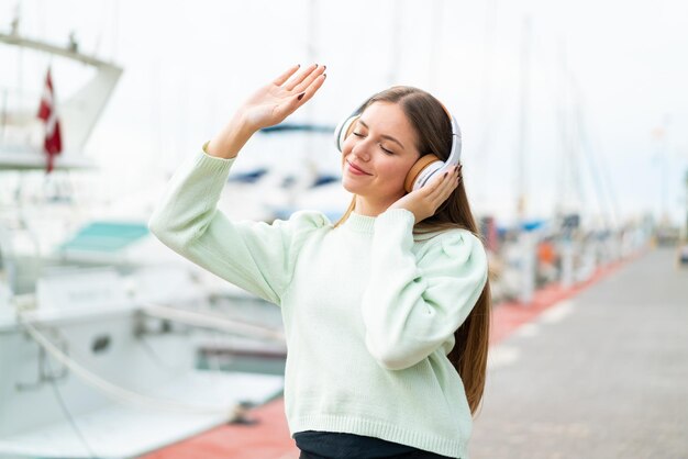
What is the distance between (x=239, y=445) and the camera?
669cm

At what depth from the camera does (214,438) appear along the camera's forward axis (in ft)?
22.9

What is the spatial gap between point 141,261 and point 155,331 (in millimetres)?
1655

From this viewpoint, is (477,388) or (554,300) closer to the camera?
(477,388)

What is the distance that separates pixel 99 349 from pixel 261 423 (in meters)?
1.84

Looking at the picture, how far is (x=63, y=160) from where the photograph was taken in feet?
23.3

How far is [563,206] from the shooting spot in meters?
34.4

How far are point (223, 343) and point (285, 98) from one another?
1133cm

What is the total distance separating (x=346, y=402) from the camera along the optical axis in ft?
5.44

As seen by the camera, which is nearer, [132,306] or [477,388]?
[477,388]

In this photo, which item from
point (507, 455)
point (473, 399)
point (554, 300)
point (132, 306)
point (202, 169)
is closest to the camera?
point (202, 169)

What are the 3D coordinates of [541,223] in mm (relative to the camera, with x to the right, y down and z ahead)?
(6659, -204, 29031)

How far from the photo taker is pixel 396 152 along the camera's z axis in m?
1.75

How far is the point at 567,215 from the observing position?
30547mm

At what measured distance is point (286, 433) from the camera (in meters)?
6.98

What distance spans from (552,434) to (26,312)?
14.1 feet

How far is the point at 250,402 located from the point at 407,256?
649 cm

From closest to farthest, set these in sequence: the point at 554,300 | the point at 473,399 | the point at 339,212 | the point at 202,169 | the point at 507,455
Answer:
the point at 202,169 → the point at 473,399 → the point at 507,455 → the point at 339,212 → the point at 554,300

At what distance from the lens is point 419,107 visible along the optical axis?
1.76 meters

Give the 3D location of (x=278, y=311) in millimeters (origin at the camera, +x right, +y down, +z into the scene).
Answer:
(-1080, 1352, 14203)

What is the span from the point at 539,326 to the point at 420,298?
13118 millimetres

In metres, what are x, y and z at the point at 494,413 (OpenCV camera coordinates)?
(1.28, 1.57, 7.36)

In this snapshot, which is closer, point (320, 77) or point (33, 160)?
point (320, 77)
